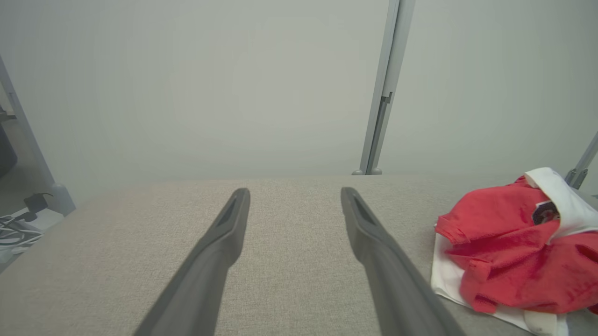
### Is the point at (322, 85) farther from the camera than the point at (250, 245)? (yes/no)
yes

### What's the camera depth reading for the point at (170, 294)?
That's 5.8 cm.

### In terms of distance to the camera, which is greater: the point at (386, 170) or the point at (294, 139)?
The more distant is the point at (386, 170).

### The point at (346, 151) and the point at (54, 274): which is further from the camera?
Looks like the point at (346, 151).

